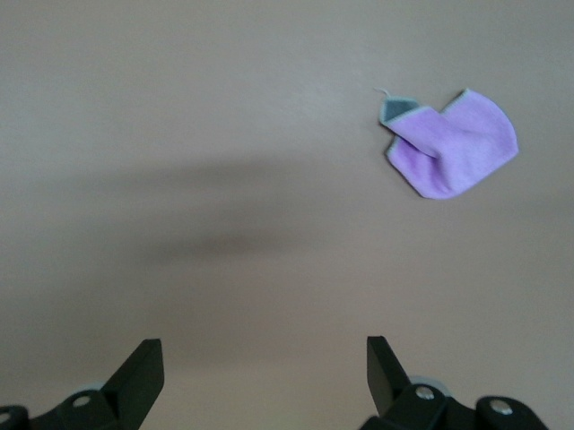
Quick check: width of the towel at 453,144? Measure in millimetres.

About 124 mm.

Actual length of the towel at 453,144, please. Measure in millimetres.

Somewhere around 185 mm.

